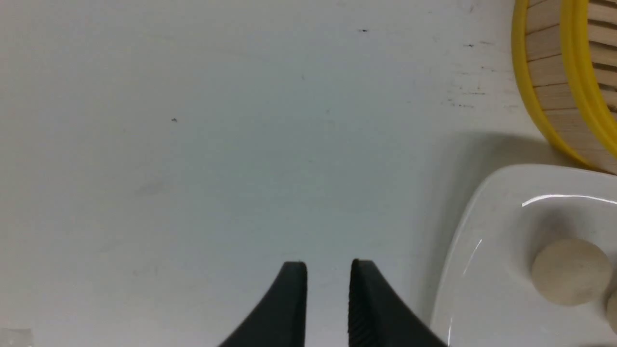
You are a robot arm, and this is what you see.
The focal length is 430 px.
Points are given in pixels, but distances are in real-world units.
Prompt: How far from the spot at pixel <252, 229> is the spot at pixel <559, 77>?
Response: about 22.8 centimeters

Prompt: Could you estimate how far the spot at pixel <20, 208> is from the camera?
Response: about 28.5 centimeters

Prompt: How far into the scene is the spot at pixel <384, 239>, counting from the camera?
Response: about 32.5 centimeters

